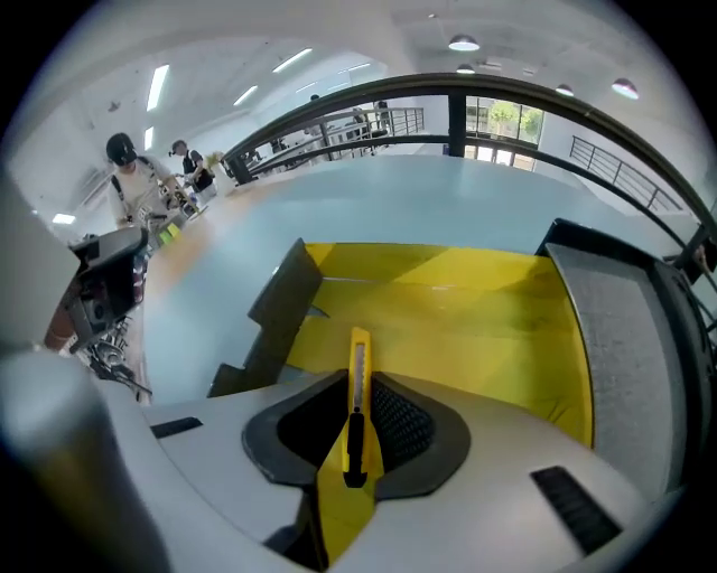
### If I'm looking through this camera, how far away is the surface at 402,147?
Roughly 340.4 cm from the viewpoint.

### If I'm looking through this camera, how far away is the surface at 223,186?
Roughly 81.8 cm from the viewpoint.

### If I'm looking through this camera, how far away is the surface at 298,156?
Roughly 86.3 cm from the viewpoint.

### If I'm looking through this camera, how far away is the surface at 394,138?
Roughly 59.9 cm from the viewpoint.

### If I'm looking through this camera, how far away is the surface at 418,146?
Roughly 388.1 cm from the viewpoint.

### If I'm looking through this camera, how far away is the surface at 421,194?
Roughly 25.9 cm from the viewpoint.

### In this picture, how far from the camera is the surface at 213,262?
About 28.2 cm.

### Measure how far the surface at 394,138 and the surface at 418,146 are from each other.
Around 500.7 cm, point to point.

